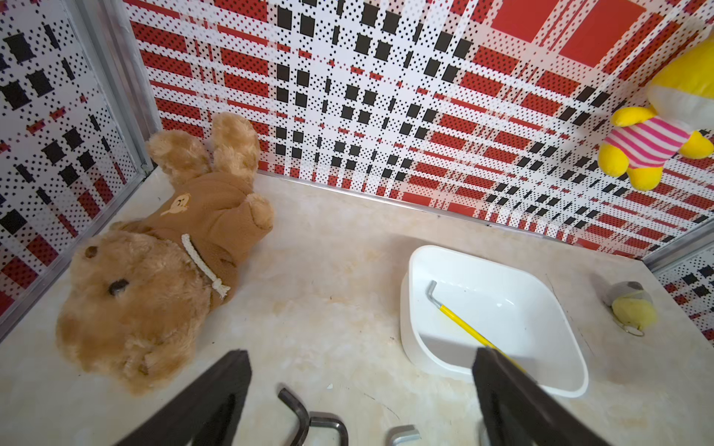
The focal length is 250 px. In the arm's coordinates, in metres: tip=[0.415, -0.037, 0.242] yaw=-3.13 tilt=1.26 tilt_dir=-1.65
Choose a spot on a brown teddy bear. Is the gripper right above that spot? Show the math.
Brown teddy bear: at (154, 273)
Spot straight below the gripper: (299, 439)
Offset right in the image ≈ -0.156 m
Offset up in the image ≈ 0.098 m
Image right, in the arm's axes = (cos(yaw), sin(yaw)) = (cos(-3.13), sin(-3.13)) = (-1.000, -0.012)
Image up, in the arm's axes = (-sin(yaw), cos(yaw)) = (0.012, -1.000)
Move = offset right × image right + offset up × image up = -0.156 × (-1.000, -0.012) + 0.098 × (0.012, -1.000) = (0.157, -0.096) m
New position = tip + move = (0.415, -0.037) + (0.157, -0.096) = (0.572, -0.133) m
Distance to move = √(0.157² + (-0.096)²) = 0.184 m
Lined up (within 0.02 m)? 0.184 ≥ 0.02, so no
